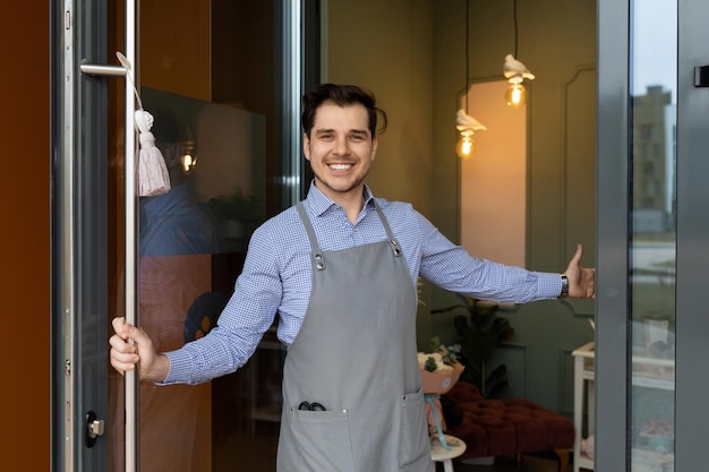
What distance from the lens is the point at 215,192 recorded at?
2.04 m

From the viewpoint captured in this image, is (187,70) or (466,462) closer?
(187,70)

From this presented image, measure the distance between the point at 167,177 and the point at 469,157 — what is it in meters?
3.97

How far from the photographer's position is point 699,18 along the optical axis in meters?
1.05

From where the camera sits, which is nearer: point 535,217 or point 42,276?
point 42,276

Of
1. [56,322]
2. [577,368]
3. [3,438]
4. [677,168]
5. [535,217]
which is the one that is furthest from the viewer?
[535,217]

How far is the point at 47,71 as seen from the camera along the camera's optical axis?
101 inches

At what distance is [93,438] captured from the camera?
1.45m

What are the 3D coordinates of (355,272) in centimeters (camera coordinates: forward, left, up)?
(167, 0, -8)

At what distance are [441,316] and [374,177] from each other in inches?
57.0

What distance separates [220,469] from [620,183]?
59.0 inches

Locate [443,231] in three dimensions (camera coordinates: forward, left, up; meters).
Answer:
(5.20, -0.63, 0.03)

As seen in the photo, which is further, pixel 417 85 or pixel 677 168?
pixel 417 85

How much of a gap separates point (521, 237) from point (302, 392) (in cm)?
347

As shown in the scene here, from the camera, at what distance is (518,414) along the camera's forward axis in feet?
12.4

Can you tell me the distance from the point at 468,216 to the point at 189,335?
3414 mm

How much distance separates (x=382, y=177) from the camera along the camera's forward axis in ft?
14.1

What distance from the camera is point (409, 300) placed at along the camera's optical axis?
174 cm

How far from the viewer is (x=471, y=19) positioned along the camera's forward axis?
5078mm

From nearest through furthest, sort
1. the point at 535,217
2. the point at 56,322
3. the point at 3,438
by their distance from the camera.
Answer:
the point at 56,322 < the point at 3,438 < the point at 535,217

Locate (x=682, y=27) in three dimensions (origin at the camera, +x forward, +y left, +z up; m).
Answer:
(1.07, -0.47, 0.30)

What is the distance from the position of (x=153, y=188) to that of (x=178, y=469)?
100 cm

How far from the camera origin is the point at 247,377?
2.22m
